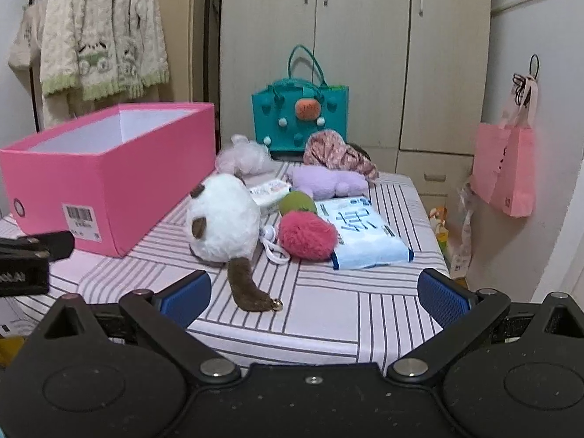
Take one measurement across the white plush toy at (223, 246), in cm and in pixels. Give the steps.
True size ≈ 6.0 cm
Edges: (193, 254), (258, 239)
Size in the image = √((258 - 193)² + (254 - 239)²) = 67 px
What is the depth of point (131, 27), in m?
0.954
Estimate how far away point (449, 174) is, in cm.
127.5
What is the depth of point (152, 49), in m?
1.032
